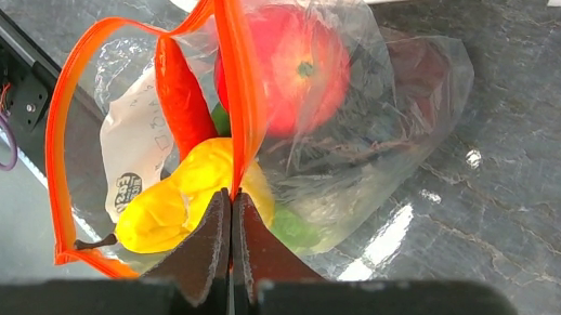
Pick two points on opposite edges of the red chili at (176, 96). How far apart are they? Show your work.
True size ~ 2.4 cm
Edge pixels: (160, 102), (199, 88)
Size in the image = sqrt((199 - 160)**2 + (102 - 88)**2) = 41 px
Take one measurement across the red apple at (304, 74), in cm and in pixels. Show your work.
True size ~ 6.6 cm
Edge pixels: (292, 5), (314, 128)
Size in the image = sqrt((314 - 292)**2 + (128 - 5)**2) = 125 px
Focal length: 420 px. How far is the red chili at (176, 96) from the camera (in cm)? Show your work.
Depth = focal length * true size / size in the image = 420 * 2.4 / 41 = 24.6 cm
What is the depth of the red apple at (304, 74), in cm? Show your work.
Depth = focal length * true size / size in the image = 420 * 6.6 / 125 = 22.2 cm
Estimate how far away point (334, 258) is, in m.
0.395
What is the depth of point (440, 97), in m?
0.322
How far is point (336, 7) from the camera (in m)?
0.228
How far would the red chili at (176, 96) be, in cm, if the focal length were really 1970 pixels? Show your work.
Depth = focal length * true size / size in the image = 1970 * 2.4 / 41 = 115.3 cm
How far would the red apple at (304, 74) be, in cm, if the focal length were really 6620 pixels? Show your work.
Depth = focal length * true size / size in the image = 6620 * 6.6 / 125 = 349.5 cm
